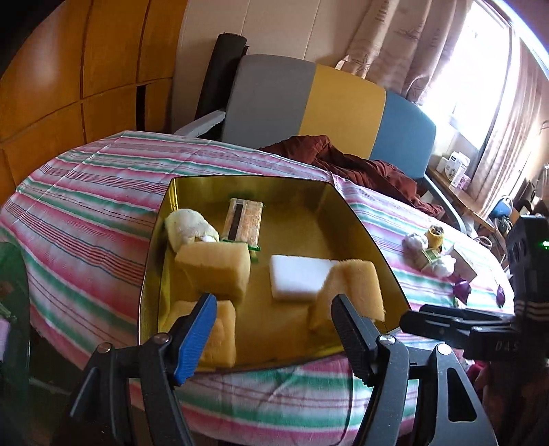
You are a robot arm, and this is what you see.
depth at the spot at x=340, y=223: 336 millimetres
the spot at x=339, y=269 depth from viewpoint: 182 millimetres
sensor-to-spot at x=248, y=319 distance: 216 millimetres
